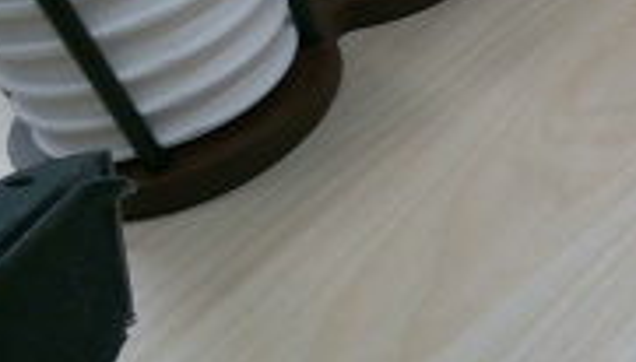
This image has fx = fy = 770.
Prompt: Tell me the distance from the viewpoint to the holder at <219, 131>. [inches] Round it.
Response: Approximately 9 inches

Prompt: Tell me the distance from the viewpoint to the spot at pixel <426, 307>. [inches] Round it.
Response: Approximately 7 inches

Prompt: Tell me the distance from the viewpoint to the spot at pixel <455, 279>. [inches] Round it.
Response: Approximately 7 inches

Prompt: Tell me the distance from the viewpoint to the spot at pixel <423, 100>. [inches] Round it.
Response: Approximately 9 inches

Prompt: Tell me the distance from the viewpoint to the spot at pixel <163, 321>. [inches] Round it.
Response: Approximately 7 inches

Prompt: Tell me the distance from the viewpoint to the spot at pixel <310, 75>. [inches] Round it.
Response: Approximately 9 inches

